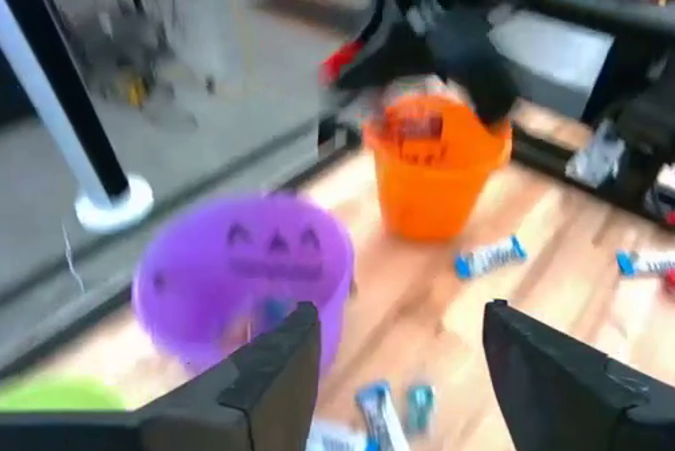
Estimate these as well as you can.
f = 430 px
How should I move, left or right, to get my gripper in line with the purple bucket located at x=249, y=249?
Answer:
For the purple bucket located at x=249, y=249, it's left.
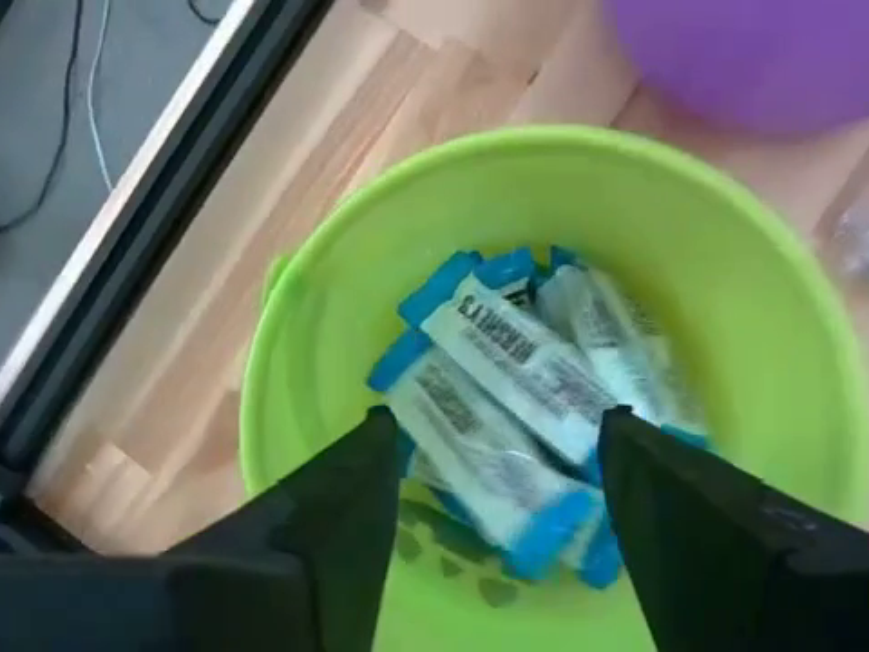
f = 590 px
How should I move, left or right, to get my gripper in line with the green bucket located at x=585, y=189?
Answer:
For the green bucket located at x=585, y=189, it's right.
